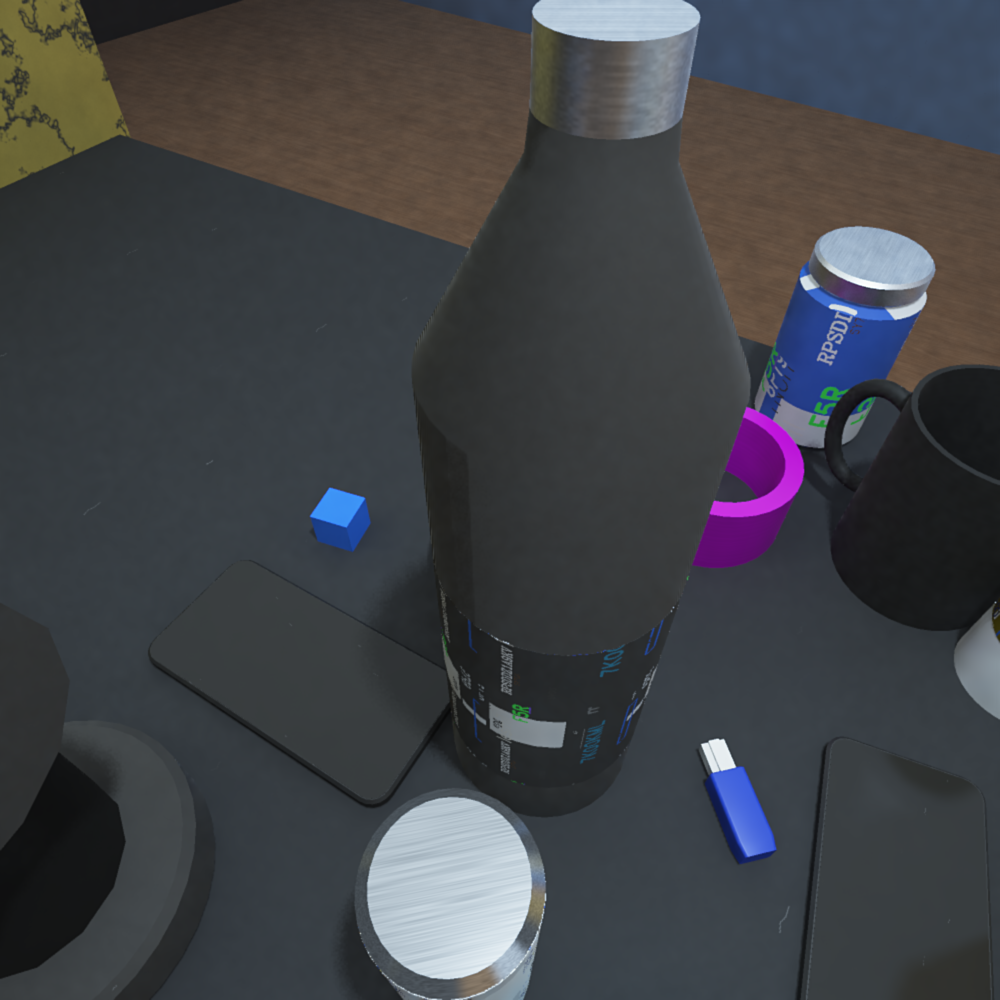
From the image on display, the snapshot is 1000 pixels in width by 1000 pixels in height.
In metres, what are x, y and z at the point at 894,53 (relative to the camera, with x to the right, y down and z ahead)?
(1.326, -1.501, 2.425)

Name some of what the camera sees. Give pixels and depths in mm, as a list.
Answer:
- cube (340,519): 423 mm
- jar (843,328): 419 mm

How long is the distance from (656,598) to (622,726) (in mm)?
94

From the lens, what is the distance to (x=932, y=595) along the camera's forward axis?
381 mm

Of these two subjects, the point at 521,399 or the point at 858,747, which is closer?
the point at 521,399

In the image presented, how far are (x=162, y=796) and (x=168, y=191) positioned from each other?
25.28 inches

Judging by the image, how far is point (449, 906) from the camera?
0.19 m

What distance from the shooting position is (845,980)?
0.947ft

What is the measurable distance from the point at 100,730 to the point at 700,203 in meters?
2.27

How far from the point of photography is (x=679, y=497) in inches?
6.81

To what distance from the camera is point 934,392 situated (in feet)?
1.25

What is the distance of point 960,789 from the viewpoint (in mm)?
337

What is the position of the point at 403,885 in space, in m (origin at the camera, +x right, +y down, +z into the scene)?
(-0.026, 0.105, 0.197)

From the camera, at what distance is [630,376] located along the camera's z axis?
6.00 inches

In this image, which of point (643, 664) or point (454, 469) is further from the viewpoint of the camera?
point (643, 664)

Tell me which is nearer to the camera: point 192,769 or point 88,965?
point 88,965

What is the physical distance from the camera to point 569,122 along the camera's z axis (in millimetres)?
132

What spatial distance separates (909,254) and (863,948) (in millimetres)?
359
